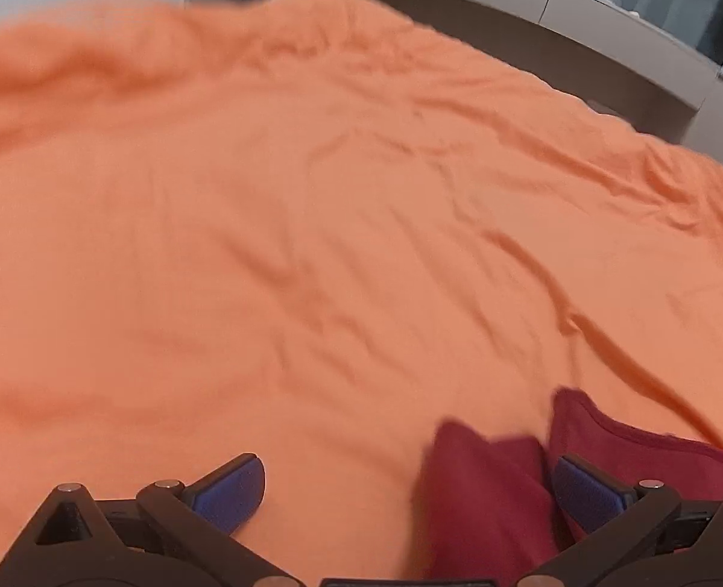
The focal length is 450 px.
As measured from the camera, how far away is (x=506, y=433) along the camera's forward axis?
0.251 metres

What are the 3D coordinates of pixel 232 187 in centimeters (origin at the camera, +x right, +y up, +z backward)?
(-10.8, 9.0, -35.9)

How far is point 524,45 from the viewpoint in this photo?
4.687ft

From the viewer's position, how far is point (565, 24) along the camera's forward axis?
1.241 metres

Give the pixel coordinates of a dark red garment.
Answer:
[705, 494]

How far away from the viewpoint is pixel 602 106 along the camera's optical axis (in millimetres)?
1464

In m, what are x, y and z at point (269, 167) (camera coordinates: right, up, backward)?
(-0.086, 0.117, -0.400)

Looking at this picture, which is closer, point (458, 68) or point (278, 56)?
point (278, 56)

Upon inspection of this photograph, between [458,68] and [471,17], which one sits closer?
[458,68]

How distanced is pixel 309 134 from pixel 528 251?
27.4 centimetres

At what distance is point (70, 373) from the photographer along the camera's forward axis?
0.572 ft

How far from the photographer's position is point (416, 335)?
29.6 cm

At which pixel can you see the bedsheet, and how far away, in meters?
(222, 234), 0.313 meters

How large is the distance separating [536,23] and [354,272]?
1.466 m

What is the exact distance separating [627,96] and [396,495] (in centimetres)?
177.1

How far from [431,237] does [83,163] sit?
1.008 ft

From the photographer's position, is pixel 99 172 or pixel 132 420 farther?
pixel 99 172

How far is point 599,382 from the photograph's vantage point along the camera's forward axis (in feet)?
1.004

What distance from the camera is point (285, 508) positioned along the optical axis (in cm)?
16.7
